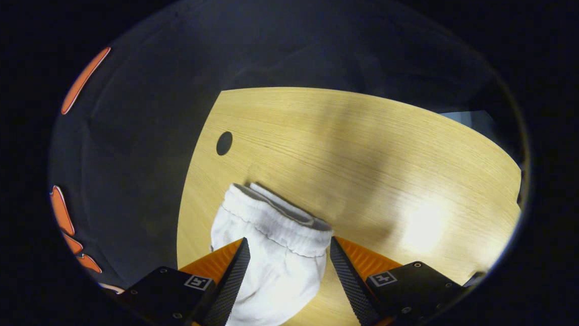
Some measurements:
The depth at pixel (315,95) is 24.3cm.
The distance between the lens and pixel (271,194) is 22.7cm.
Pixel (173,97) lies at a distance from pixel (313,98) of about 31.8cm.
Pixel (343,281) and pixel (315,95) are 27.4cm apart.
